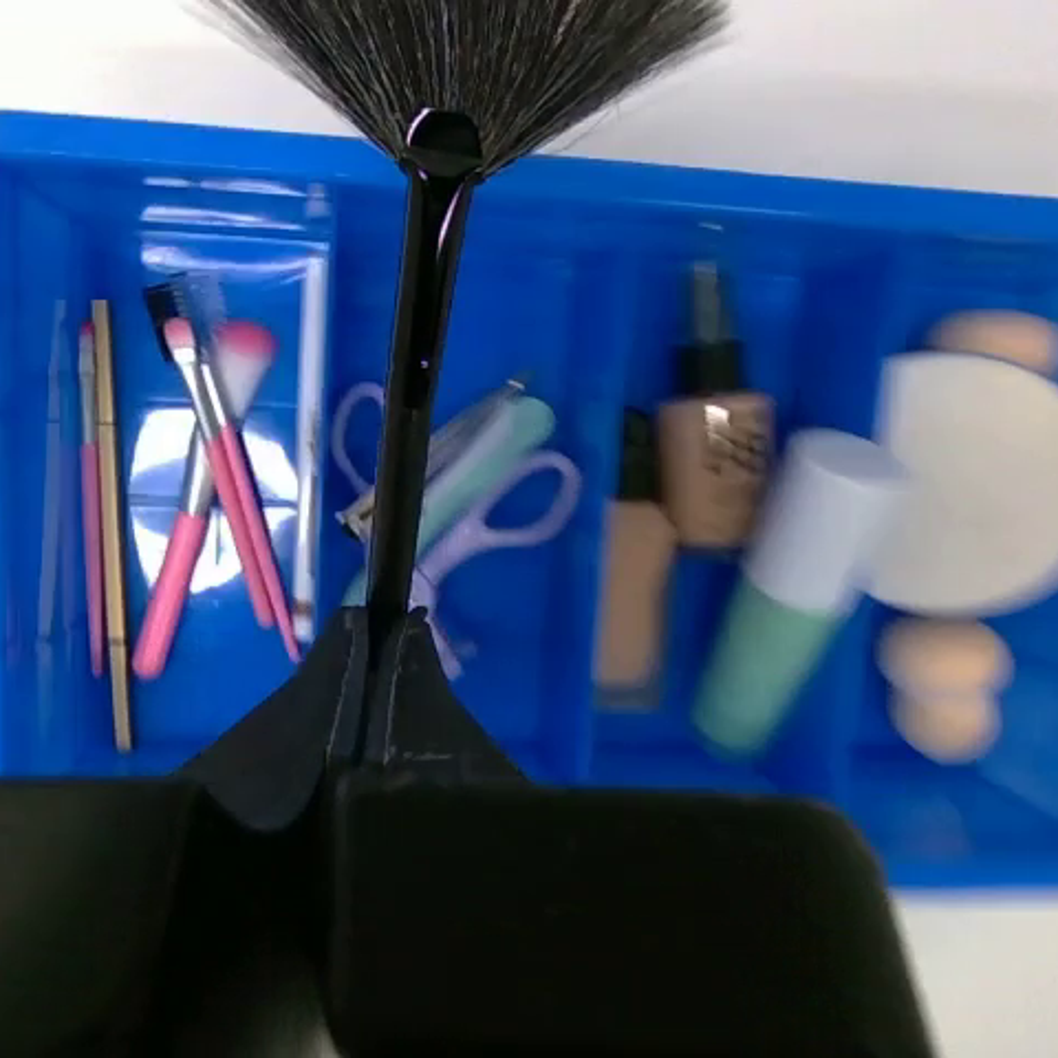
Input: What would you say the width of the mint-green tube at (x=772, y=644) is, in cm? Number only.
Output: 2.9
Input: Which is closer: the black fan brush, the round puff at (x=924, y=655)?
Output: black fan brush
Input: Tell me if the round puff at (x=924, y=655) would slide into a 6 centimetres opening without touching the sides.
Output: Yep
